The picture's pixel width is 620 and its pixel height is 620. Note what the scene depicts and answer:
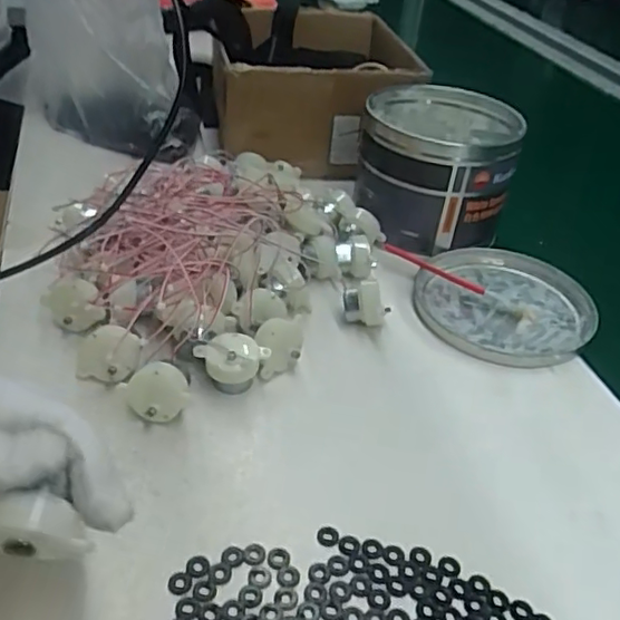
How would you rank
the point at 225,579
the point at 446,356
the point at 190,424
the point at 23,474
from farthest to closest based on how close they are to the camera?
1. the point at 446,356
2. the point at 190,424
3. the point at 225,579
4. the point at 23,474

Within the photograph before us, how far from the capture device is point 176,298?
1.336ft

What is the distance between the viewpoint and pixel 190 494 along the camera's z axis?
1.106ft

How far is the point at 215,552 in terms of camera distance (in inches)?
12.23

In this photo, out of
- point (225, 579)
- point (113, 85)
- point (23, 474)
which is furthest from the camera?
point (113, 85)

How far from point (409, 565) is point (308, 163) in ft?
1.328

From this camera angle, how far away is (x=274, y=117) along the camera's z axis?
0.593 m

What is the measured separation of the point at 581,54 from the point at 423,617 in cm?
106.2

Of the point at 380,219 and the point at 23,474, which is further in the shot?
the point at 380,219

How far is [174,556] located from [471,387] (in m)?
0.213

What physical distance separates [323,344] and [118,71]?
1.165 feet

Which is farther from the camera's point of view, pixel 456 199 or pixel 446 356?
pixel 456 199

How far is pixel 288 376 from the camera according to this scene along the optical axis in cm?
41.2

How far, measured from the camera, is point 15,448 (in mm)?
240

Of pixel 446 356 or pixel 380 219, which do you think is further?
pixel 380 219

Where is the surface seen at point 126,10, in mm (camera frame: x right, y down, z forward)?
(-170, -278, 610)

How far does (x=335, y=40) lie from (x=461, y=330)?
0.398m

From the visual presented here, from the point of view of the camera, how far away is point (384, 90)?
0.559 metres

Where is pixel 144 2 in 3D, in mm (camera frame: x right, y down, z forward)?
(-158, -292, 625)

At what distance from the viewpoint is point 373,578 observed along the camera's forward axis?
309mm

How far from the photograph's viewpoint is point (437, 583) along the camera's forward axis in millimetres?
309

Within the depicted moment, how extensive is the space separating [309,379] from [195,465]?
3.89 inches

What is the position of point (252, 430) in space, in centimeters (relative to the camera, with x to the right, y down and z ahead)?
(-3.3, 7.0, 38.2)
